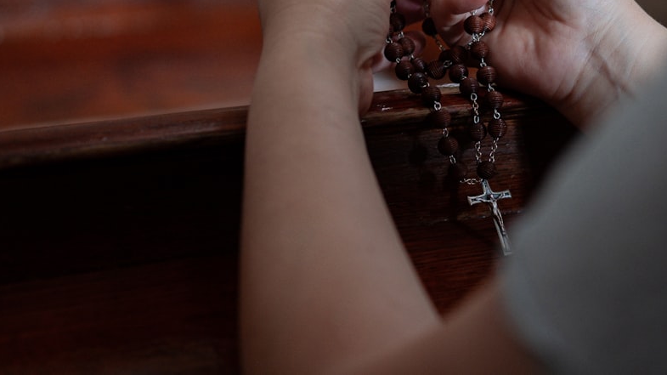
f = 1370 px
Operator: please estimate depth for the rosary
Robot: Roughly 697 mm from the viewpoint.
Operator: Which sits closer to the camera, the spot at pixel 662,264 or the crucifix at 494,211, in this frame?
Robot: The spot at pixel 662,264 is closest.
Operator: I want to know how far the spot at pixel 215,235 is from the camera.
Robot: Its depth is about 648 mm.
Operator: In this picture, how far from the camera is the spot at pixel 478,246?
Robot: Its depth is about 666 mm.
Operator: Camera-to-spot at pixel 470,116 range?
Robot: The depth is 666 mm.
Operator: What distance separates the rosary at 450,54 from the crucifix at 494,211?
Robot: Just about 88 mm.
